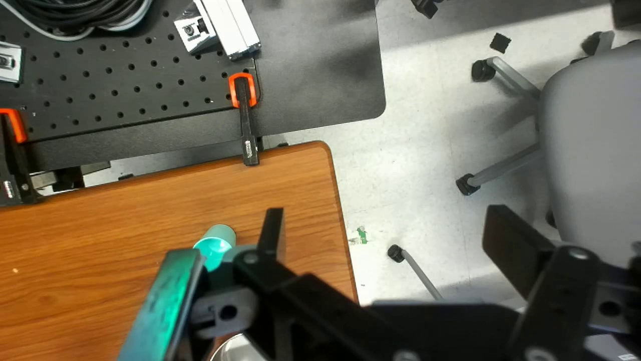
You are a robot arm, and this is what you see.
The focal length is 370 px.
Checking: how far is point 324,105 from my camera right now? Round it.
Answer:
approximately 46 cm
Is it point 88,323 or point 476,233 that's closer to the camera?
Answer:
point 88,323
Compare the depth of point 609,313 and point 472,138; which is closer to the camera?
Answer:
point 609,313
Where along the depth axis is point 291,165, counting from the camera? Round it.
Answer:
approximately 46 cm
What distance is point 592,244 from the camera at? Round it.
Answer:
approximately 81 cm
